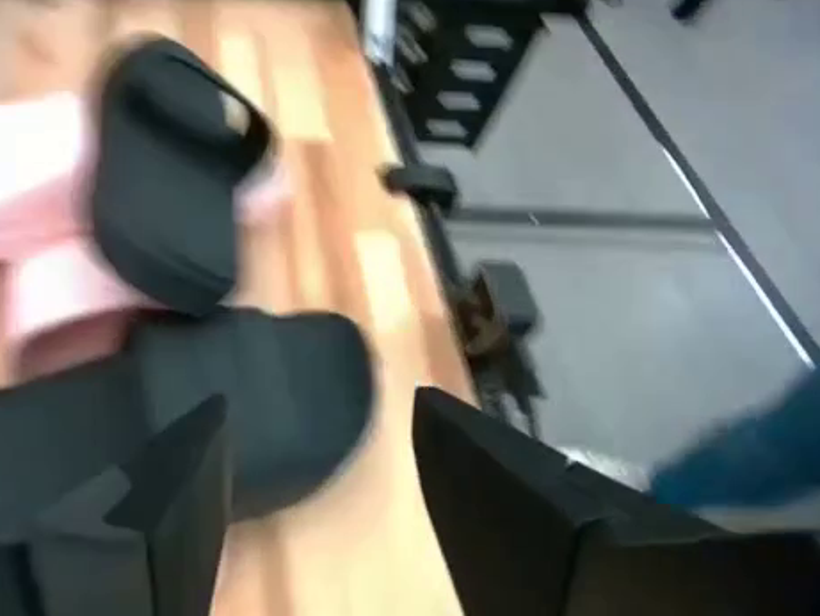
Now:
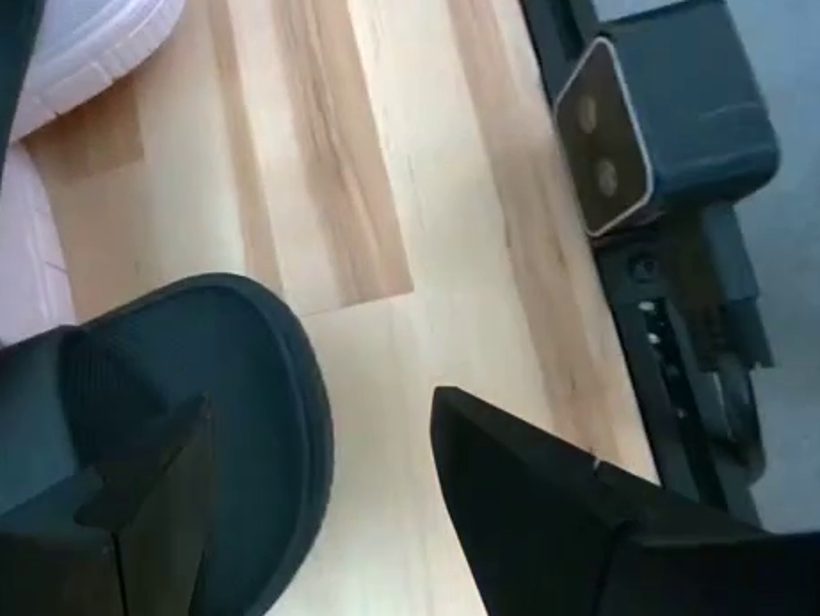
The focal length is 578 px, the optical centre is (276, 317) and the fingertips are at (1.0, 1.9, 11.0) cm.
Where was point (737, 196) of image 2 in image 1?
[525, 332]
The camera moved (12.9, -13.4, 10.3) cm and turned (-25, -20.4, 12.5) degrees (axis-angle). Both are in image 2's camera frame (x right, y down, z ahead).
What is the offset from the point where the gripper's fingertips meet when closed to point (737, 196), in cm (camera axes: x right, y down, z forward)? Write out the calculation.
In image 1: (525, 332)
Lens distortion: small
With the camera's turn undone = (525, 332) rotated by (25, 20.4, -12.5) degrees = (853, -85)
Parallax in y = -85 - 196 = -281 px
Pixels from centre = -85 - 317 = -402 px
Depth = (focal length × move down - pixels from centre × move ahead) / parallax = (578 × (-13.4) - (-402) × 10.3) / (-281) = (-7745.2 - (-4140.6)) / (-281) = -3604.6 / (-281) = 12.8 cm
Right of the camera ≈ 10.4 cm
Down from the camera ≈ -2.7 cm
From the fingertips = (right, down, depth) - fingertips = (10.4, -2.7, 12.8) - (1.0, 1.9, 11.0) = (9.4, -4.6, 1.8) cm
Between the fingers? no
